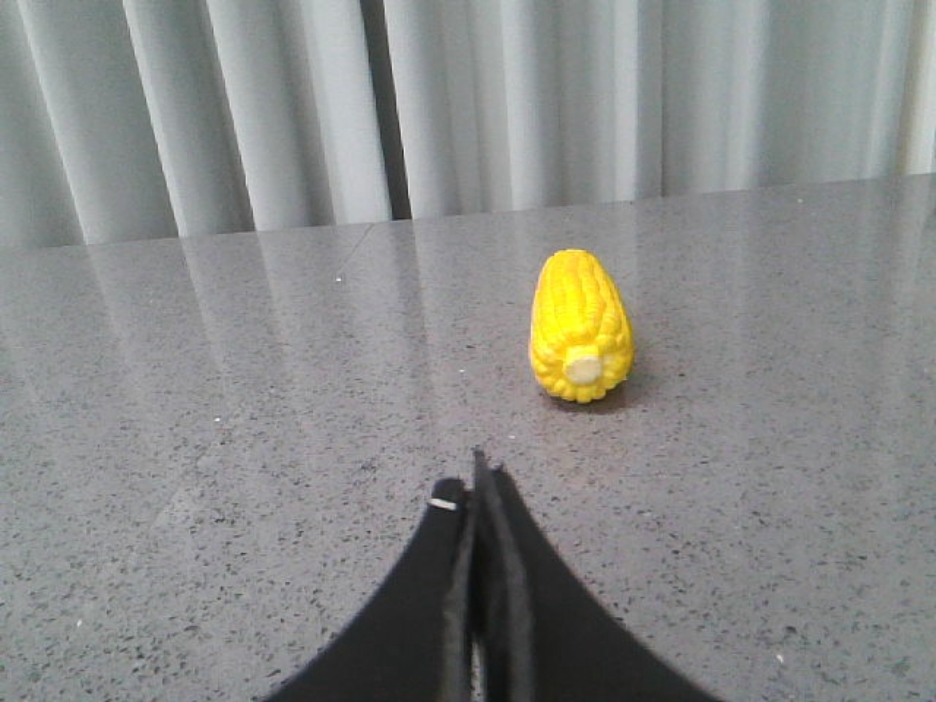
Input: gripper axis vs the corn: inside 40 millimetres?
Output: No
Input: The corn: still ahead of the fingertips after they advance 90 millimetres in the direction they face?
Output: Yes
